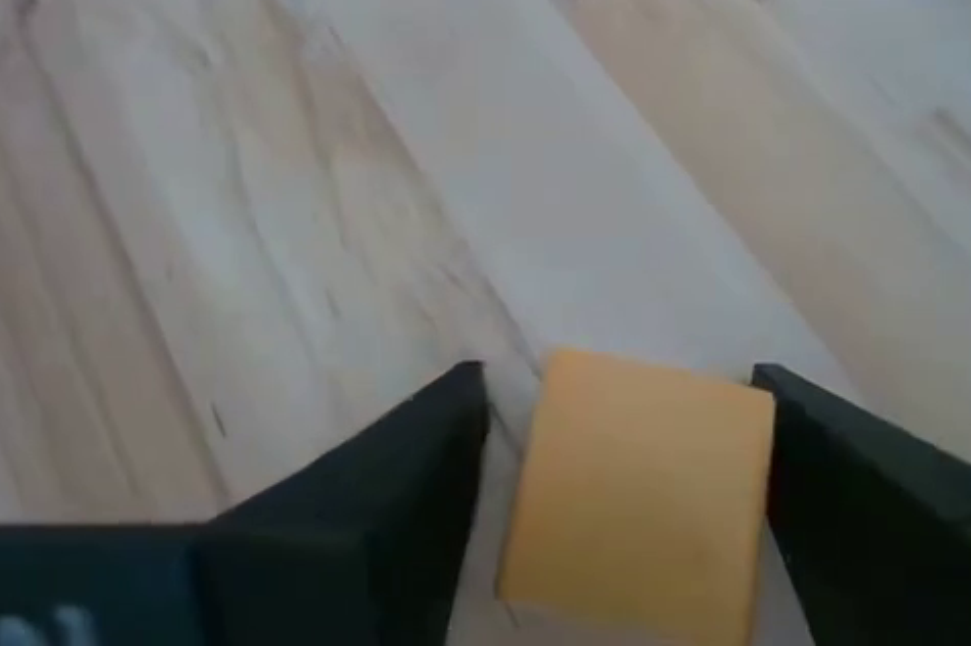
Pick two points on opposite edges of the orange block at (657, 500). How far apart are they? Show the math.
Physical span ~ 2.8 cm
Endpoints: (524, 471), (761, 523)
Span in the image = sqrt((761 - 524)**2 + (523 - 471)**2) = 243 px
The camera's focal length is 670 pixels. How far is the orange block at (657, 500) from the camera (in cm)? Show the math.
Depth = focal length * physical span / span in the image = 670 * 2.8 / 243 = 7.7 cm
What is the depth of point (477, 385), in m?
0.101
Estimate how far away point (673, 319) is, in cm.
11.1
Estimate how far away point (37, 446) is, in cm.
10.3
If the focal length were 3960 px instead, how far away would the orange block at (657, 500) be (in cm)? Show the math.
Depth = focal length * physical span / span in the image = 3960 * 2.8 / 243 = 45.6 cm
